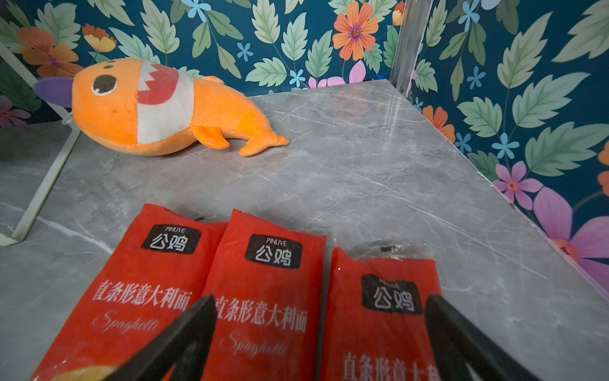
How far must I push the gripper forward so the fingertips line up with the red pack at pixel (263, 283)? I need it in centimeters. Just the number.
4.2
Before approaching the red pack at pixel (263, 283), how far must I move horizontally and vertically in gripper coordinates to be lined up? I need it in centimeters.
3.7 left; 3.7 down
